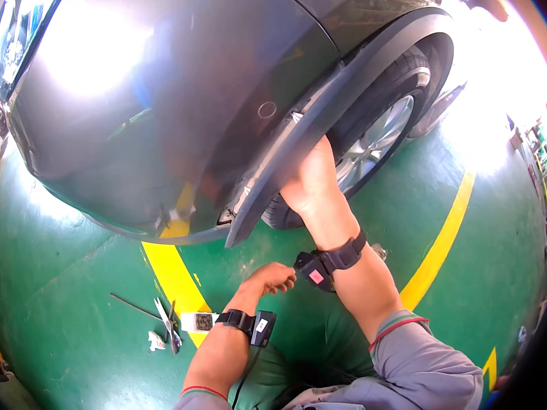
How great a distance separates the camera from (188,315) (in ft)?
1.86

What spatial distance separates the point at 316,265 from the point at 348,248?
0.05m

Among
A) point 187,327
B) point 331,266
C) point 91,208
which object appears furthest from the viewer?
point 187,327

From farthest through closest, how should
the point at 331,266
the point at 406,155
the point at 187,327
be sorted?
1. the point at 406,155
2. the point at 187,327
3. the point at 331,266

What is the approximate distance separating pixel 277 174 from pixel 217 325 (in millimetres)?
283

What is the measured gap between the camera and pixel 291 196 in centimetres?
27.2

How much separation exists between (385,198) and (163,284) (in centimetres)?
99.5

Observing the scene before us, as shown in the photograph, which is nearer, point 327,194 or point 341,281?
point 327,194

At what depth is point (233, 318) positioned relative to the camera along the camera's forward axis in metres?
0.33

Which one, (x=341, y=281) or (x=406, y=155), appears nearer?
(x=341, y=281)

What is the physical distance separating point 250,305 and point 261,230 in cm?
42.2

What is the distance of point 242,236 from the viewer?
0.34 meters

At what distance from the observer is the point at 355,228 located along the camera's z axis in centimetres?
27.1

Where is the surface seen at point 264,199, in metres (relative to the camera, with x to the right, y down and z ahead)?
(-0.011, -0.007, 0.267)

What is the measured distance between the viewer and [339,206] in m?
0.26

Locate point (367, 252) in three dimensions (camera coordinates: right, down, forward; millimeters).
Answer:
(136, 69, 276)

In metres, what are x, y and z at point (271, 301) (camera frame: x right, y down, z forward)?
(0.000, 0.334, 0.673)

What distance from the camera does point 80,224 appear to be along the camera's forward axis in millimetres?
674

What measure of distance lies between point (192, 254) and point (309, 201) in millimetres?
610

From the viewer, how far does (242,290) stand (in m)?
0.38

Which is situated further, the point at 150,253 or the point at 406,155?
the point at 406,155

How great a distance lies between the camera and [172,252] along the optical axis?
705 mm

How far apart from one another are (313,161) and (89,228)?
98.9 cm
